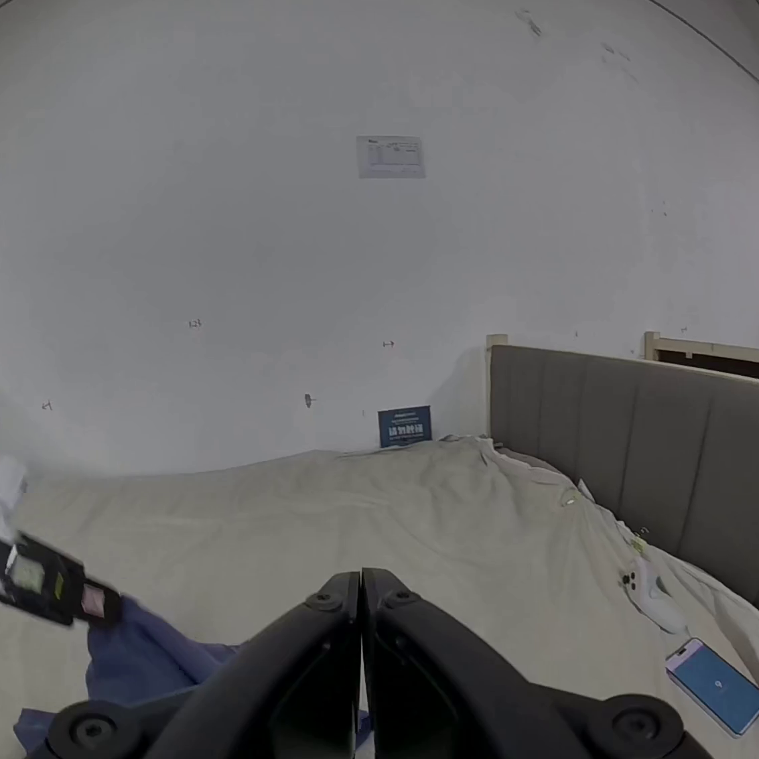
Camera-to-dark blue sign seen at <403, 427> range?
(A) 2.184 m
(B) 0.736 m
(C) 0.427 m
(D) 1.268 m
D
